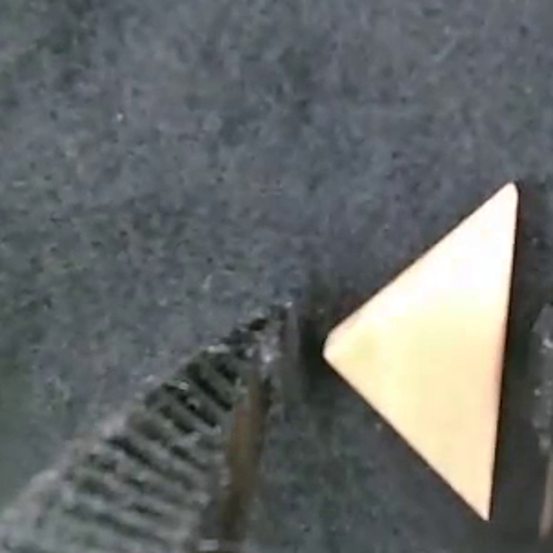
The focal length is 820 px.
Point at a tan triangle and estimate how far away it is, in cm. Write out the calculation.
Position in the image: (419, 351)
Edge pixels: (329, 335), (503, 351)
Size in pixels = √((503 - 329)² + (351 - 335)²) = 175 px
Real size ≈ 2.6 cm
Depth = focal length · real size / size in pixels = 820 · 2.6 / 175 = 12.2 cm
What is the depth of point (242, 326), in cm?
12.2
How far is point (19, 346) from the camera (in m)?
0.127
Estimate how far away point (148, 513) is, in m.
0.087
